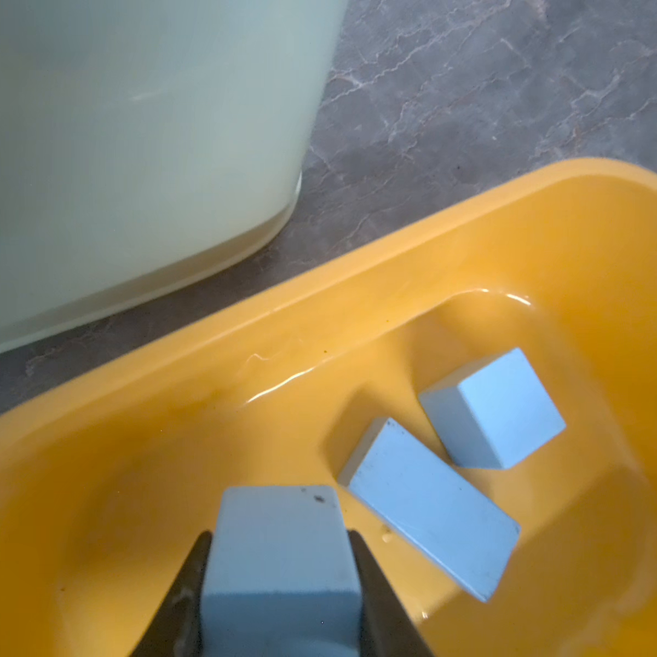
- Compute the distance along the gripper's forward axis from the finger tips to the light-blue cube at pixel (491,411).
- Something like 4 cm.
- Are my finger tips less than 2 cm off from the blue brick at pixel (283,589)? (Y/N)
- N
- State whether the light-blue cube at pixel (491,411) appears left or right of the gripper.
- From what I can see, right.
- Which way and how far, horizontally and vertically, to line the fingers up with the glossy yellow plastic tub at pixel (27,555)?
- The move is 7 cm to the left and 1 cm down.
